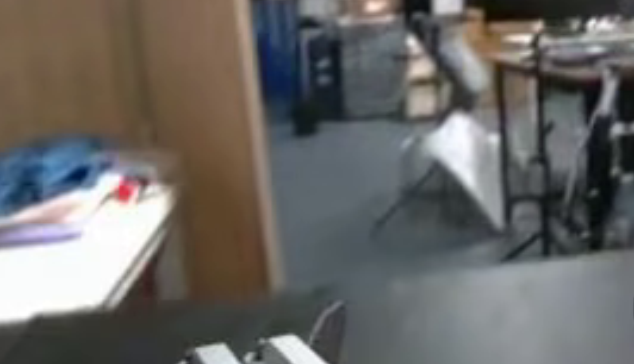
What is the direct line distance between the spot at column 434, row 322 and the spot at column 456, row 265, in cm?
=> About 240.0 cm.
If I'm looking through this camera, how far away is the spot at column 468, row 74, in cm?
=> Close to 379.2 cm.
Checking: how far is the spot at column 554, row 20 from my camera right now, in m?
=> It's about 2.164 m away.
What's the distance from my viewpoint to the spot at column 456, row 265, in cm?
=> Around 293.1 cm.
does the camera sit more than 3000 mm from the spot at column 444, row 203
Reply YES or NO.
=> YES.
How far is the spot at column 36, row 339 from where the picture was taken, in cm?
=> About 64.4 cm from the camera.
